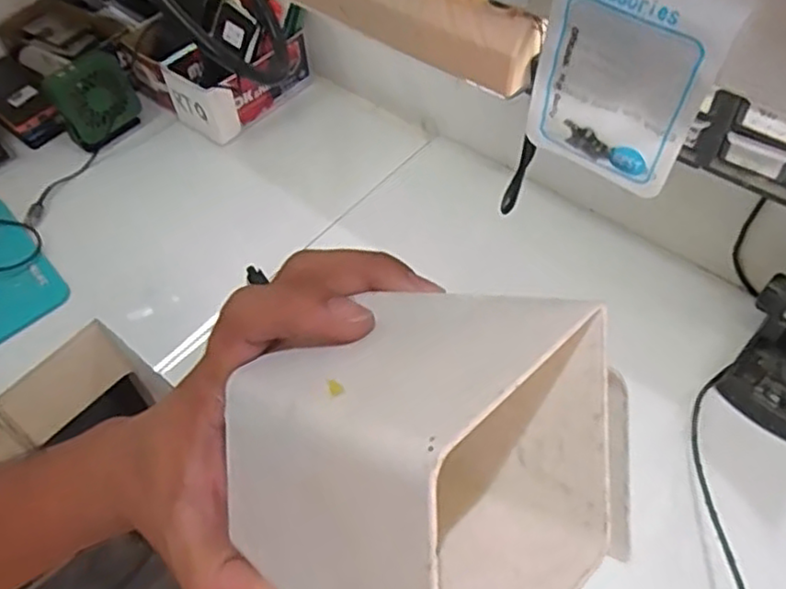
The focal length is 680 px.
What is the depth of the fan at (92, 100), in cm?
96.9
